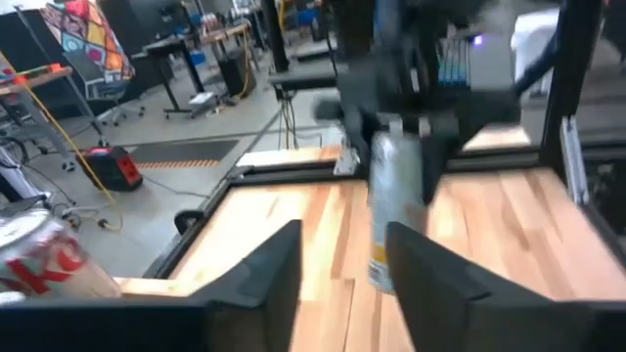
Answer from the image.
Tell me how far into the scene the spot at pixel x=131, y=175 sits, measured from the camera. (in meters)
2.74
Tell me the distance from the viewpoint to the spot at pixel x=260, y=268. (in meters)
0.07
For the spot at pixel x=76, y=76 and the spot at pixel x=201, y=160, whose distance to the camera is larger?
spot at pixel x=76, y=76
